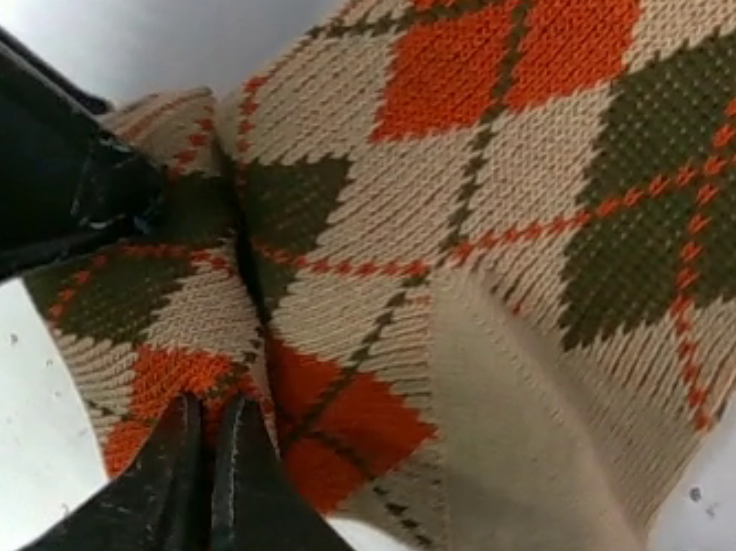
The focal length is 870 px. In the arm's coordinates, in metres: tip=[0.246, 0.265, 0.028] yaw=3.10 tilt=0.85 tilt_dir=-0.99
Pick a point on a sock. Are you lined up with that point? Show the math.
Sock: at (534, 195)
Spot straight below the gripper: (277, 391)
Offset right in the image ~ 0.048 m
Offset up in the image ~ 0.040 m
Image right, in the arm's axes = (cos(yaw), sin(yaw)) = (cos(3.10), sin(3.10)) = (-0.999, 0.042)
Image up, in the arm's axes = (-sin(yaw), cos(yaw)) = (-0.042, -0.999)
Move = offset right * image right + offset up * image up = 0.048 * (-0.999, 0.042) + 0.040 * (-0.042, -0.999) = (-0.050, -0.038) m
Goal = tip + move = (0.246, 0.265) + (-0.050, -0.038) = (0.196, 0.227) m
Length of the move = sqrt((-0.050)**2 + (-0.038)**2) = 0.063 m
Lined up (within 0.02 m)? 0.063 >= 0.02, so no
